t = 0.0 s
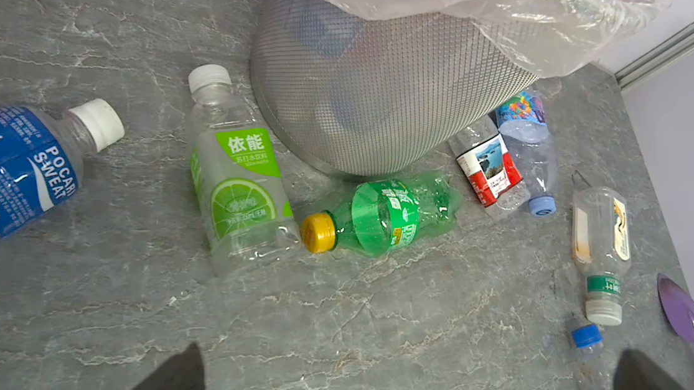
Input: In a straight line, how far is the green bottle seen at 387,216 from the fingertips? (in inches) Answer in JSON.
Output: {"result_in": 10.5}
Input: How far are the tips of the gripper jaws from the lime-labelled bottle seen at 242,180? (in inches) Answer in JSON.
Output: {"result_in": 9.5}
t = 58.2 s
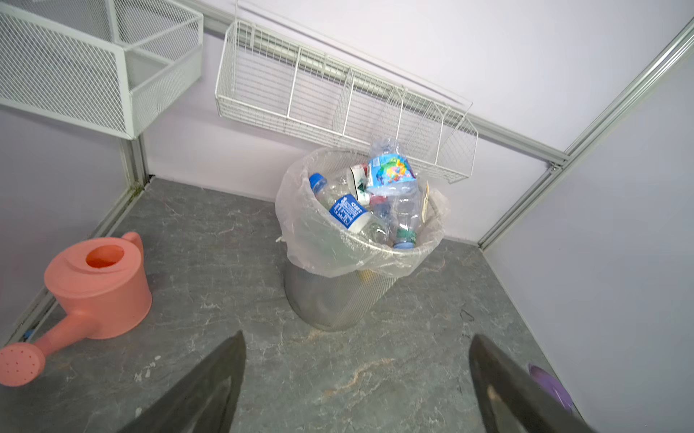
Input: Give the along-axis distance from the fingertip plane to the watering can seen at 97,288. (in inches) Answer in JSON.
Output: {"result_in": 7.1}
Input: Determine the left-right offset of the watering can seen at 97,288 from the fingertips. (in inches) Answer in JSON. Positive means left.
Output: {"left_in": 13.1}
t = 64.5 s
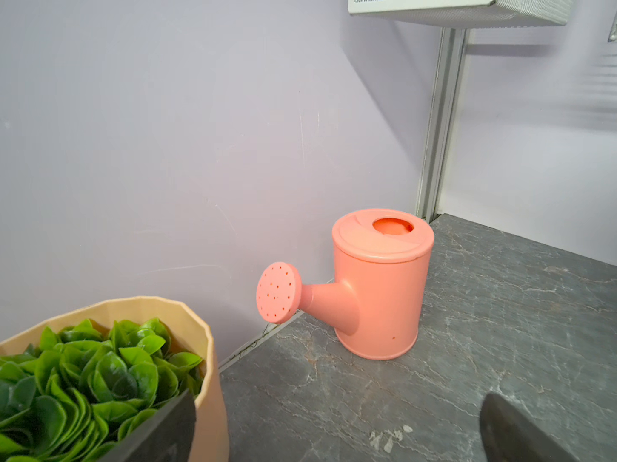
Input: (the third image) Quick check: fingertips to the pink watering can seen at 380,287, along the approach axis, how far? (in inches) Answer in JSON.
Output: {"result_in": 5.8}
